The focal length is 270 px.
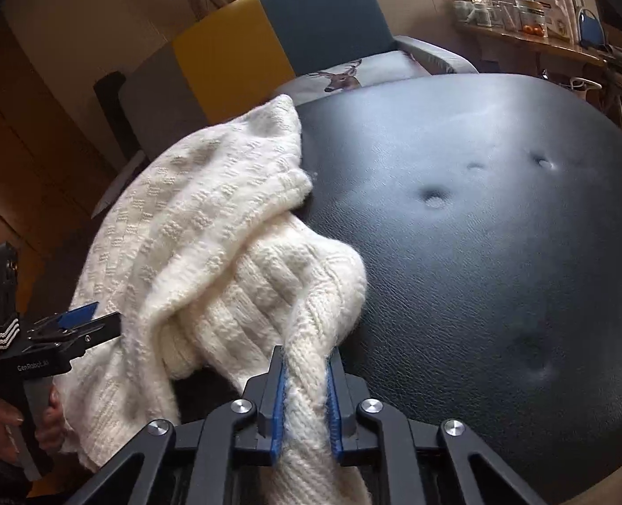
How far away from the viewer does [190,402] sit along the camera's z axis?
0.460 ft

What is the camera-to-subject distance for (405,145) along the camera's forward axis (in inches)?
9.29

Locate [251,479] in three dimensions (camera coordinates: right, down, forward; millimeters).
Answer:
(-30, 115, 101)

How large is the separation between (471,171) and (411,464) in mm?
209

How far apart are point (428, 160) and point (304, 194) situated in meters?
0.111

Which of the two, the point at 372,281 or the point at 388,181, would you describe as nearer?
the point at 372,281

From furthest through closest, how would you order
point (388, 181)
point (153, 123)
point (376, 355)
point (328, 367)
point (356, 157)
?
point (153, 123) > point (356, 157) > point (388, 181) > point (376, 355) > point (328, 367)

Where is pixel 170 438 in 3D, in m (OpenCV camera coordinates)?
(-0.040, 0.051, 0.056)

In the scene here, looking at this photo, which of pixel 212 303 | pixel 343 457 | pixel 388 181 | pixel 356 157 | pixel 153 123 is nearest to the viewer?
pixel 343 457

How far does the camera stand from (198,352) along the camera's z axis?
0.143 metres

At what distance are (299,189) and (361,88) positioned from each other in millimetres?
289

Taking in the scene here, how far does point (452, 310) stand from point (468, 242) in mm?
48

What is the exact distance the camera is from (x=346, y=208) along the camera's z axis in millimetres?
207

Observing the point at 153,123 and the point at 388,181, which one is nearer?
the point at 388,181

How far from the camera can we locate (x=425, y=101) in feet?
0.929

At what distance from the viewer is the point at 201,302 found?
0.494 feet

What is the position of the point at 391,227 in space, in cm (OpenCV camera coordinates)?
(5.4, -1.8, 17.8)

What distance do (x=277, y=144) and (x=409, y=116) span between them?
0.154 metres

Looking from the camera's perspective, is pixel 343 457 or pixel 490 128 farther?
pixel 490 128

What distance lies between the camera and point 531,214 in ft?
0.458

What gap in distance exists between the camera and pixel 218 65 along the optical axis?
78.9 cm

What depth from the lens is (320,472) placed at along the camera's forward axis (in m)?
0.072
